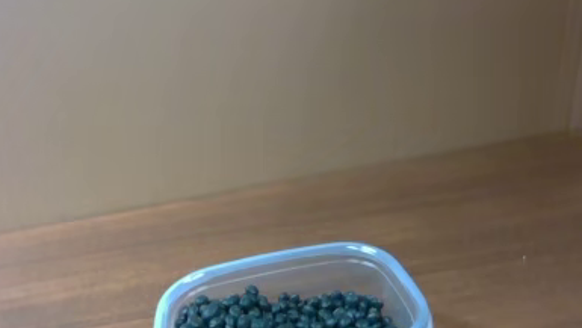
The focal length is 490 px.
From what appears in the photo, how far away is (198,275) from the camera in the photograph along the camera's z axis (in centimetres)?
32.6

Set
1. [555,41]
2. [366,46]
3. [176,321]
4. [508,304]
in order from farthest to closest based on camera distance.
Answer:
[555,41] > [366,46] > [508,304] > [176,321]

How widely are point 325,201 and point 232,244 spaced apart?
12.8 cm

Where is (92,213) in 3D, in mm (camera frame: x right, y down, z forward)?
(-255, 64, 612)

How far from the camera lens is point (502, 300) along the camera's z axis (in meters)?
0.38

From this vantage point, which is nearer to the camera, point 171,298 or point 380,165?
point 171,298

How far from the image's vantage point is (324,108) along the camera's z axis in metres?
0.62

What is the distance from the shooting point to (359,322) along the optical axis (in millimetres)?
311

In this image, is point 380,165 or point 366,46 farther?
point 380,165

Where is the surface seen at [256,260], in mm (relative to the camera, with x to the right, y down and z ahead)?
(-25, 68, 338)

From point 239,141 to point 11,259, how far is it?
0.978ft

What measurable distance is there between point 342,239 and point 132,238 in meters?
0.24

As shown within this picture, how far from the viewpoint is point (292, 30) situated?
22.77 inches

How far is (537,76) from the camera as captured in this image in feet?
2.17

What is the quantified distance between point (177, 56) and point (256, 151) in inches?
5.88

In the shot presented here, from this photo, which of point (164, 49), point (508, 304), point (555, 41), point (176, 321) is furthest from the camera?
point (555, 41)

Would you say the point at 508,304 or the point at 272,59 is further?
the point at 272,59

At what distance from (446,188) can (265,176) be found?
222 mm

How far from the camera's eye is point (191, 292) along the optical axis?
0.32 metres

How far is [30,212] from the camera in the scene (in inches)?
23.45

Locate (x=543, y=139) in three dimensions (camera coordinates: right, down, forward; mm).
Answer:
(335, -31, 674)

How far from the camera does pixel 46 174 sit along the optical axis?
0.58m

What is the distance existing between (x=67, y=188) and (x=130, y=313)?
249 mm
